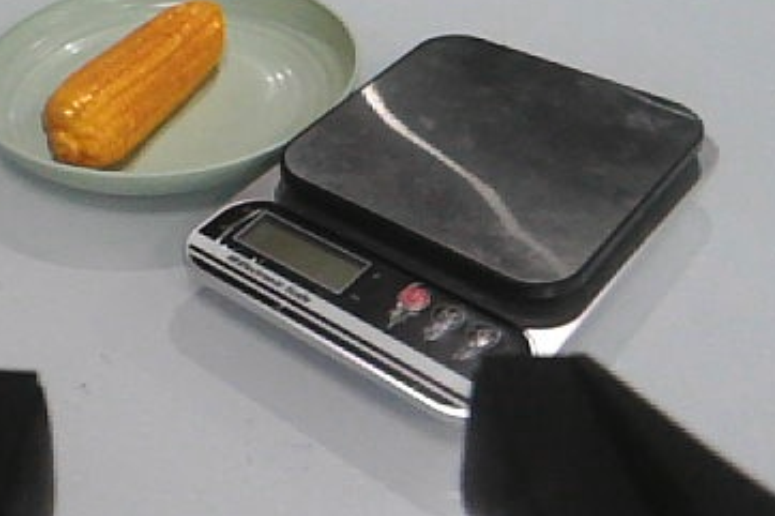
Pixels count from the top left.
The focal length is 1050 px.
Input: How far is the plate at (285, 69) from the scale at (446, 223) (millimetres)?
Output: Around 183 mm
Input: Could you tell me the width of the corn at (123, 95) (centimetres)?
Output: Around 4.4 cm
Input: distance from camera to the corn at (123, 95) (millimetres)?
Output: Around 492 mm
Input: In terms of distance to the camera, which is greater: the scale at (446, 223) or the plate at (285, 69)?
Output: The plate
